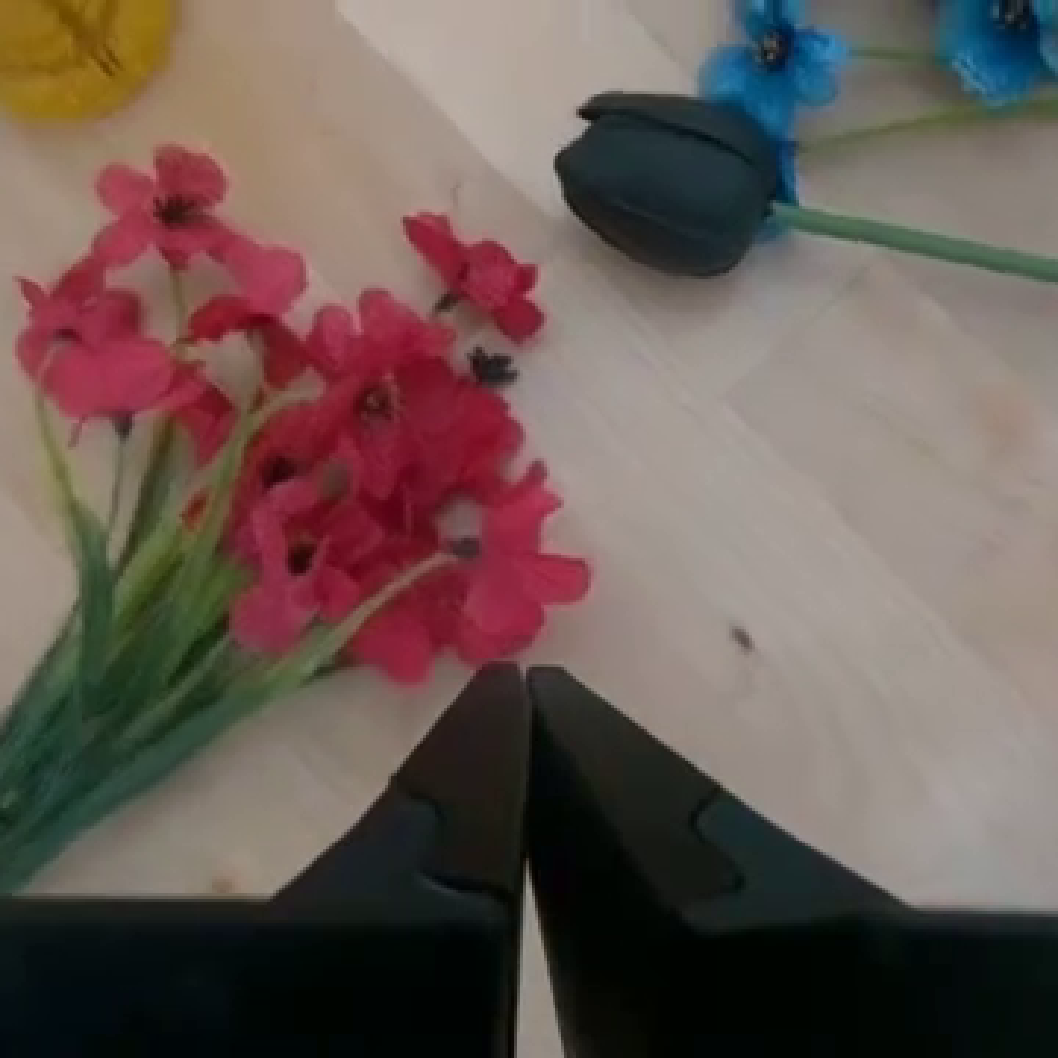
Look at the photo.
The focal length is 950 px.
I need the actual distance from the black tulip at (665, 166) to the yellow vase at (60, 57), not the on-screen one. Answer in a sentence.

Taking depth into account, the black tulip at (665, 166) and the yellow vase at (60, 57) are 14 centimeters apart.

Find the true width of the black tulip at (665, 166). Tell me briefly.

The width of the black tulip at (665, 166) is 4 centimeters.

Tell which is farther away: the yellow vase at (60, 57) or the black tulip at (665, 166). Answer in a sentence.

From the camera's viewpoint, the farther of the yellow vase at (60, 57) and the black tulip at (665, 166) is the yellow vase.

